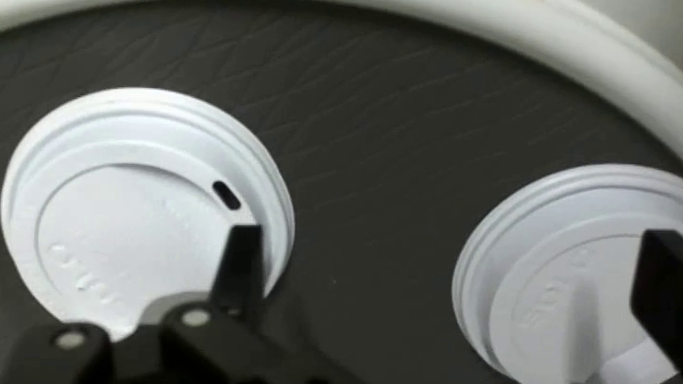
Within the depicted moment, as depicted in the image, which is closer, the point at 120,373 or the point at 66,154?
the point at 120,373

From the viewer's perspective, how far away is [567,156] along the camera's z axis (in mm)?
220

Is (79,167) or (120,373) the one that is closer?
(120,373)

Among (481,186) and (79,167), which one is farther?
(481,186)

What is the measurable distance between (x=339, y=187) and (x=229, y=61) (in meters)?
0.054

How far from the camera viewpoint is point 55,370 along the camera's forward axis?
0.099 meters

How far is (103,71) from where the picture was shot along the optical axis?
0.656ft

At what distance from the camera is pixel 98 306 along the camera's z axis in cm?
21.8

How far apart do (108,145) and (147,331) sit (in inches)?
3.45

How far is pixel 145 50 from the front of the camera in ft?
0.648

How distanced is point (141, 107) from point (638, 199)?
6.07 inches

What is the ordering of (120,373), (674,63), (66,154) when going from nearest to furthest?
(120,373) → (66,154) → (674,63)

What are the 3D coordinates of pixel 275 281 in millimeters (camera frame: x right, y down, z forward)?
(-23, 31, 240)

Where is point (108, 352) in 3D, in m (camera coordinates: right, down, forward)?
(-0.036, 0.025, 0.105)

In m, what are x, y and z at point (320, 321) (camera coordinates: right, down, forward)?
(-0.008, 0.046, 0.250)

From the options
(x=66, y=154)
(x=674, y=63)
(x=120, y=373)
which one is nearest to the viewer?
(x=120, y=373)

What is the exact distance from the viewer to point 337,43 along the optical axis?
199 millimetres

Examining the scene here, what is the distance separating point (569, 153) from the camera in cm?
22.0

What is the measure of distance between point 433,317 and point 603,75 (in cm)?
10.3

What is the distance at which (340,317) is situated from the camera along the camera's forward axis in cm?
24.9

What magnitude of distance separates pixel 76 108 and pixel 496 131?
0.127 m

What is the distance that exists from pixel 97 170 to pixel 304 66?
67 mm

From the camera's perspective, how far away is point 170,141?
0.645ft
